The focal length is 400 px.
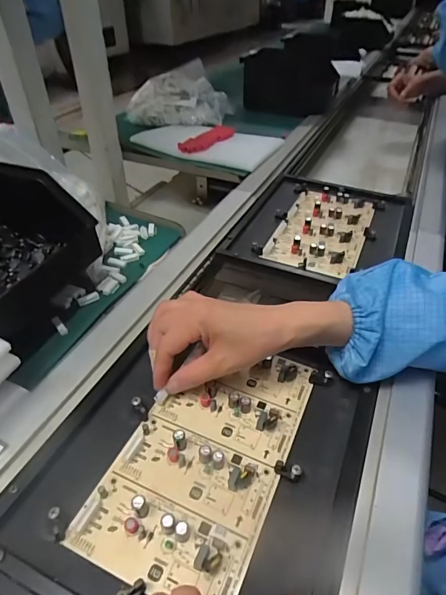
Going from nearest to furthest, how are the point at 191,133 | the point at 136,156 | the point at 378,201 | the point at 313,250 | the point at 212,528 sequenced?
1. the point at 212,528
2. the point at 313,250
3. the point at 378,201
4. the point at 136,156
5. the point at 191,133

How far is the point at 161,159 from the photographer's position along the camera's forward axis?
77.8 centimetres

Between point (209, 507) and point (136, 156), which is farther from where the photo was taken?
point (136, 156)

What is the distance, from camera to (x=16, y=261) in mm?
441

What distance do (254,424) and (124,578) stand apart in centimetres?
14.7

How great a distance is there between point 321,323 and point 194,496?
173 mm

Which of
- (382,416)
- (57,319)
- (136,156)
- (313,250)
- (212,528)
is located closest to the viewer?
(212,528)

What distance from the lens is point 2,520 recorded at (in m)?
0.28

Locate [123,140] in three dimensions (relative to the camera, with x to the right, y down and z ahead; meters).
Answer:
(-0.196, -0.308, 0.786)

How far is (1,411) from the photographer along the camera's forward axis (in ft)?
1.13

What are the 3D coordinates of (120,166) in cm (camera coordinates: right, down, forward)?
(-19.5, -25.1, 76.6)

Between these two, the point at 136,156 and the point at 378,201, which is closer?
the point at 378,201

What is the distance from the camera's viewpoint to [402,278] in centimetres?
35.4

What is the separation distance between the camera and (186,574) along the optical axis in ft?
0.87

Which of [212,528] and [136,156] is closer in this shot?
[212,528]

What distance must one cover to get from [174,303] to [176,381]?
0.241 ft

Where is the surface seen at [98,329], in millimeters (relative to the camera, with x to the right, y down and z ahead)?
(-133, 34, 426)

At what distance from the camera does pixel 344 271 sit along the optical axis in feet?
1.72

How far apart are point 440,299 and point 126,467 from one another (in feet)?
0.97

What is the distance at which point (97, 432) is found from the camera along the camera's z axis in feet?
1.12

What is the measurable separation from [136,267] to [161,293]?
0.05 metres

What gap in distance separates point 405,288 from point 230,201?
0.37 metres

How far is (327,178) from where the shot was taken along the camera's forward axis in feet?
3.46
